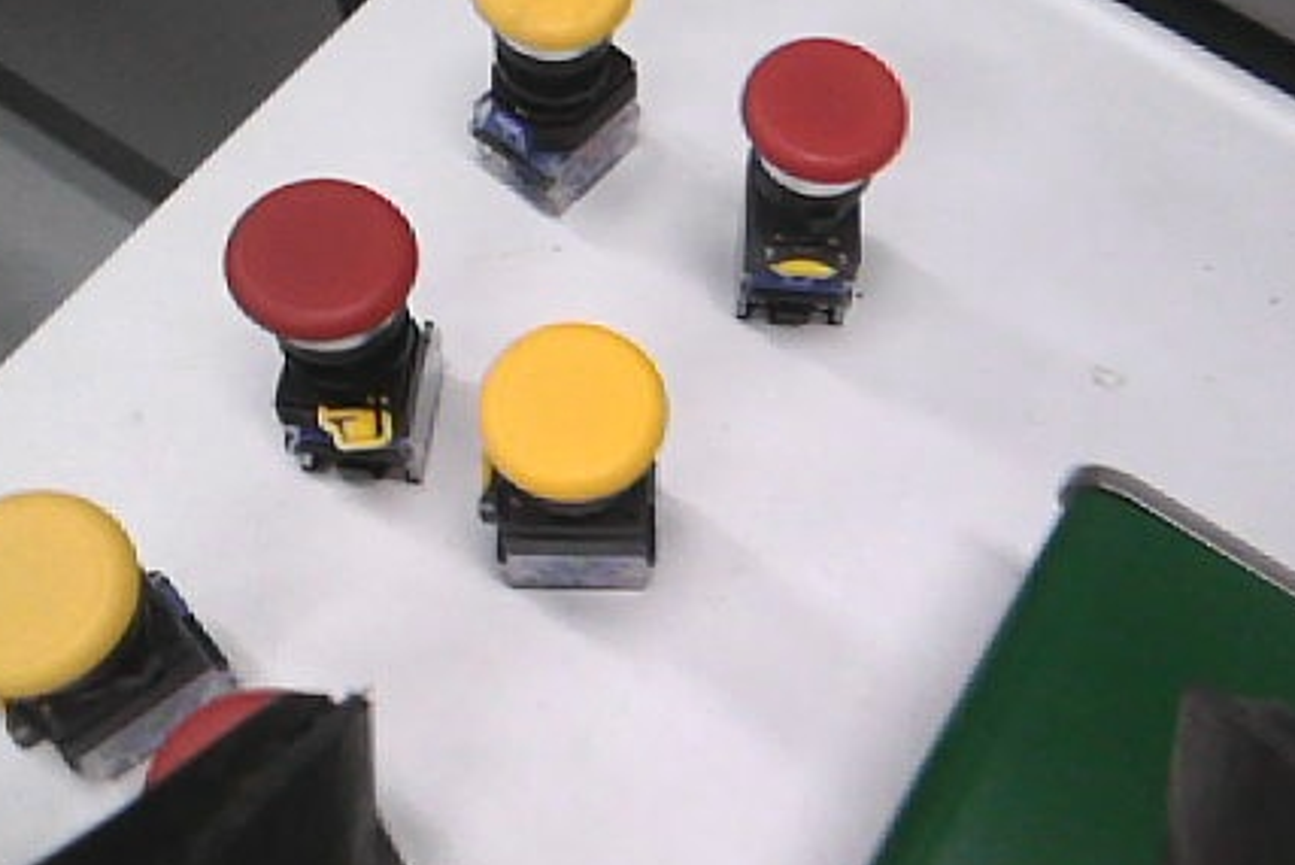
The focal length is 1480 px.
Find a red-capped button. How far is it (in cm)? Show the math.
Position in the image: (316, 253)
Opposite edges: (225, 261), (417, 261)
Size in the image = 417 - 225 = 192 px
True size ≈ 3.7 cm
Distance from the camera = focal length * true size / size in the image = 1480 * 3.7 / 192 = 28.5 cm
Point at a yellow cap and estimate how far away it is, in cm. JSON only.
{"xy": [28, 587], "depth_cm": 27.1}
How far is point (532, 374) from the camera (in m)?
0.30
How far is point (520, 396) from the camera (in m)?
0.30
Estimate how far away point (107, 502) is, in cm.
35.5
